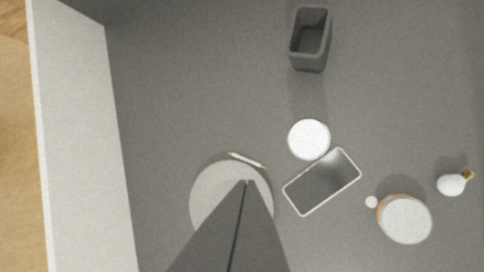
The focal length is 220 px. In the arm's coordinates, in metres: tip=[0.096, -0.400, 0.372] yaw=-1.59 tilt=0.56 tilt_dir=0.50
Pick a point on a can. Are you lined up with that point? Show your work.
Can: at (309, 139)
Spot straight below the gripper: (311, 163)
Gap right in the picture ≈ 0.007 m
Gap up in the picture ≈ 0.045 m
Picture right, in the arm's axes = (cos(yaw), sin(yaw)) = (cos(-1.59), sin(-1.59)) = (-0.019, -1.000)
Picture up, in the arm's axes = (-sin(yaw), cos(yaw)) = (1.000, -0.019)
Move = gap right × picture right + gap up × picture up = 0.007 × (-0.019, -1.000) + 0.045 × (1.000, -0.019) = (0.045, -0.008) m
Target = tip + move = (0.096, -0.400) + (0.045, -0.008) = (0.141, -0.408) m
Length of the move = √(0.045² + (-0.008)²) = 0.046 m
Lined up (within 0.02 m)? 0.046 ≥ 0.02, so no
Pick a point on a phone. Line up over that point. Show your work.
Phone: at (321, 182)
Spot straight below the gripper: (311, 163)
Gap right in the picture ≈ 0.022 m
Gap up in the picture ≈ -0.039 m
Picture right, in the arm's axes = (cos(yaw), sin(yaw)) = (cos(-1.59), sin(-1.59)) = (-0.019, -1.000)
Picture up, in the arm's axes = (-sin(yaw), cos(yaw)) = (1.000, -0.019)
Move = gap right × picture right + gap up × picture up = 0.022 × (-0.019, -1.000) + (-0.039) × (1.000, -0.019) = (-0.039, -0.021) m
Target = tip + move = (0.096, -0.400) + (-0.039, -0.021) = (0.057, -0.421) m
Length of the move = √((-0.039)² + (-0.021)²) = 0.044 m
Lined up before moving (within 0.02 m)? 0.044 ≥ 0.02, so no
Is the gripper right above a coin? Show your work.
Coin: at (371, 202)
Spot straight below the gripper: (311, 163)
Gap right in the picture ≈ 0.116 m
Gap up in the picture ≈ -0.075 m
Picture right, in the arm's axes = (cos(yaw), sin(yaw)) = (cos(-1.59), sin(-1.59)) = (-0.019, -1.000)
Picture up, in the arm's axes = (-sin(yaw), cos(yaw)) = (1.000, -0.019)
Move = gap right × picture right + gap up × picture up = 0.116 × (-0.019, -1.000) + (-0.075) × (1.000, -0.019) = (-0.077, -0.115) m
Target = tip + move = (0.096, -0.400) + (-0.077, -0.115) = (0.019, -0.515) m
Length of the move = √((-0.077)² + (-0.115)²) = 0.138 m
Lined up (within 0.02 m)? 0.138 ≥ 0.02, so no
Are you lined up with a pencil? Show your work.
Pencil: at (246, 160)
Spot straight below the gripper: (311, 163)
Gap right in the picture ≈ -0.151 m
Gap up in the picture ≈ 0.005 m
Picture right, in the arm's axes = (cos(yaw), sin(yaw)) = (cos(-1.59), sin(-1.59)) = (-0.019, -1.000)
Picture up, in the arm's axes = (-sin(yaw), cos(yaw)) = (1.000, -0.019)
Move = gap right × picture right + gap up × picture up = -0.151 × (-0.019, -1.000) + 0.005 × (1.000, -0.019) = (0.008, 0.151) m
Target = tip + move = (0.096, -0.400) + (0.008, 0.151) = (0.104, -0.249) m
Length of the move = √(0.008² + 0.151²) = 0.151 m
Lined up (within 0.02 m)? 0.151 ≥ 0.02, so no
